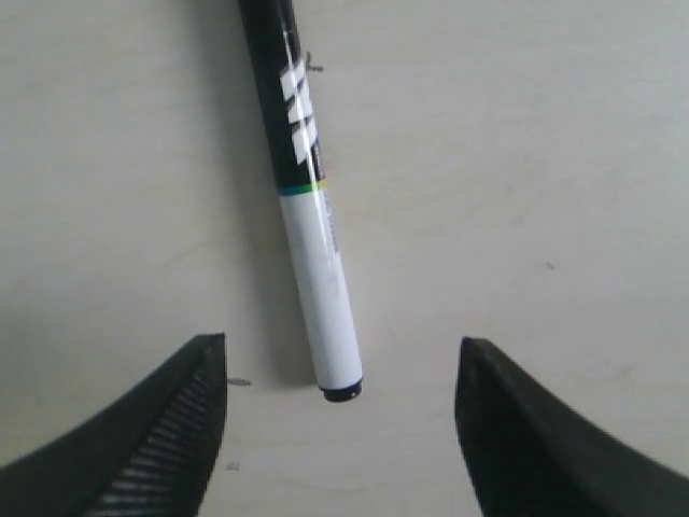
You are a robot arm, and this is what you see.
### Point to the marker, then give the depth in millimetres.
(313,215), 155 mm

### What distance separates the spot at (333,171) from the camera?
The camera is 166 mm from the spot at (333,171).

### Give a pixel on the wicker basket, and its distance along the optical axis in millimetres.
There isn't a wicker basket in this view.

